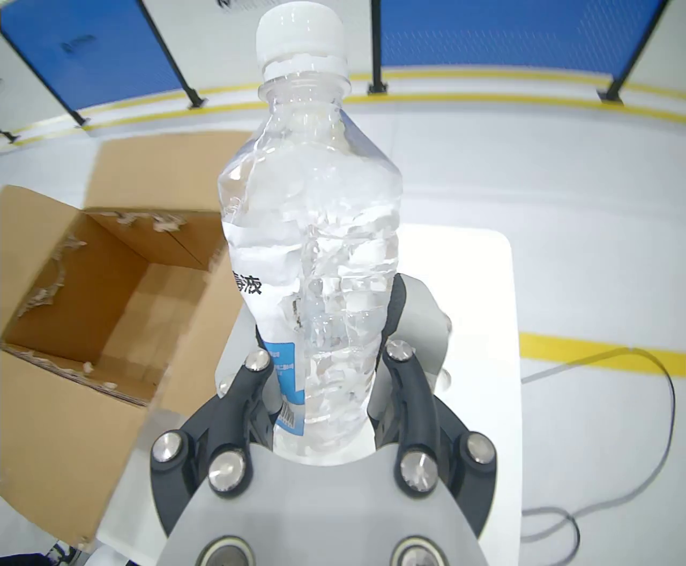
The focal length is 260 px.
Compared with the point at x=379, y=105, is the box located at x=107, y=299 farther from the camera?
nope

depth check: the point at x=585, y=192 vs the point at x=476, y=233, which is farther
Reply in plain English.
Probably the point at x=585, y=192.

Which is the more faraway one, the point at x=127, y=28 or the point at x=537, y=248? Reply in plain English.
The point at x=127, y=28.

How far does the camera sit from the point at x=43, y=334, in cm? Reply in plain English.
Somewhere near 37.4cm.

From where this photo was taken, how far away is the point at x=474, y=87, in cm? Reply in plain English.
The camera is 158.9cm from the point at x=474, y=87.

